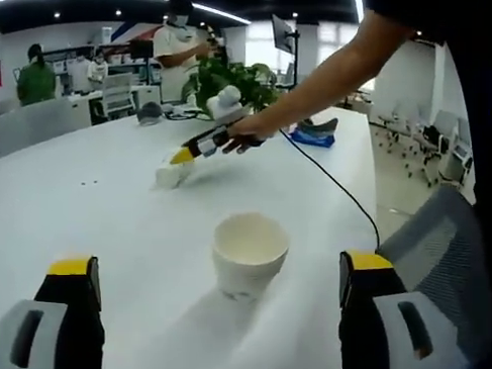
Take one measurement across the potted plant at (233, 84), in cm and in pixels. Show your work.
Actual size ≈ 36.2 cm
Endpoints: (183, 88), (275, 81)
Size in pixels = sqrt((275 - 183)^2 + (88 - 81)^2) = 92 px
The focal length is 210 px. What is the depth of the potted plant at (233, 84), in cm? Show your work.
Depth = focal length * actual size / size in pixels = 210 * 36.2 / 92 = 82.6 cm
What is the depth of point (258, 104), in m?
0.785
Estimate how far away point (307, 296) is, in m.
0.219
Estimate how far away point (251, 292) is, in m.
0.183
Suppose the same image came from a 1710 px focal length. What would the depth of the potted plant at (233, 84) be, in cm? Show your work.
Depth = focal length * actual size / size in pixels = 1710 * 36.2 / 92 = 672.8 cm
